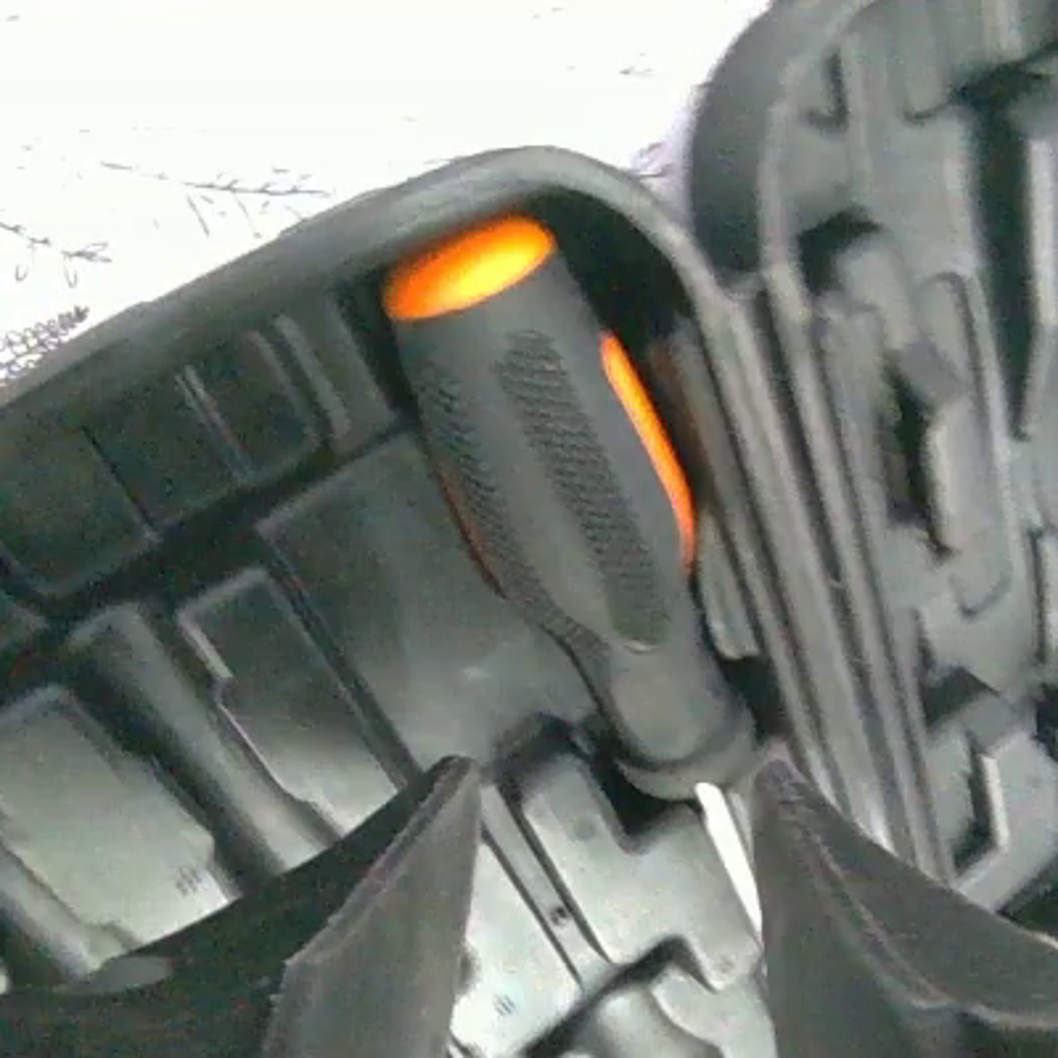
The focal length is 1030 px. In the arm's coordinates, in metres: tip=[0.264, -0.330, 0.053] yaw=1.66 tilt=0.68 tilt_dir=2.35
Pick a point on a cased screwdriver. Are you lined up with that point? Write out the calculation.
Cased screwdriver: pixel (551, 503)
Going straight down, the gripper lands at: (552, 723)
Gap right in the image ≈ 0.000 m
Gap up in the image ≈ 0.036 m
Image right, in the arm's axes = (cos(yaw), sin(yaw)) = (cos(1.66), sin(1.66)) = (-0.089, 0.996)
Image up, in the arm's axes = (-sin(yaw), cos(yaw)) = (-0.996, -0.089)
Move = gap right · image right + gap up · image up = 0.000 · (-0.089, 0.996) + 0.036 · (-0.996, -0.089) = (-0.036, -0.003) m
Target = tip + move = (0.264, -0.330) + (-0.036, -0.003) = (0.228, -0.333) m
Distance to move = √((-0.036)² + (-0.003)²) = 0.036 m
Lined up (within 0.02 m)? 0.036 ≥ 0.02, so no
